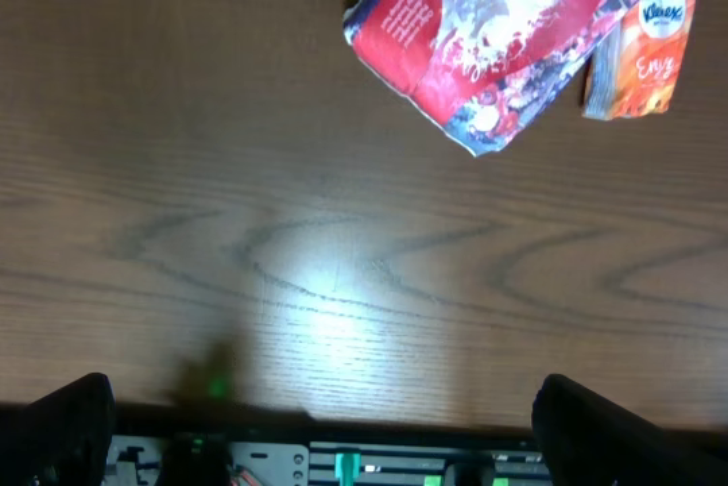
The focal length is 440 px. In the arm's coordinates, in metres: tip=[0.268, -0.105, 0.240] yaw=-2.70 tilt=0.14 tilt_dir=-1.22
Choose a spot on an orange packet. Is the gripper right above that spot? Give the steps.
Orange packet: pixel (634, 72)
Spot straight below the gripper: (316, 184)
Offset right in the picture ≈ 0.197 m
Offset up in the picture ≈ 0.080 m
Picture right, in the arm's axes = (cos(yaw), sin(yaw)) = (cos(-2.70), sin(-2.70)) = (-0.904, -0.427)
Picture up, in the arm's axes = (-sin(yaw), cos(yaw)) = (0.427, -0.904)
Move = offset right * picture right + offset up * picture up = 0.197 * (-0.904, -0.427) + 0.080 * (0.427, -0.904) = (-0.144, -0.156) m
Target = tip + move = (0.268, -0.105) + (-0.144, -0.156) = (0.124, -0.261) m
Distance to move = sqrt((-0.144)^2 + (-0.156)^2) = 0.212 m
Lined up (within 0.02 m)? 0.212 >= 0.02, so no
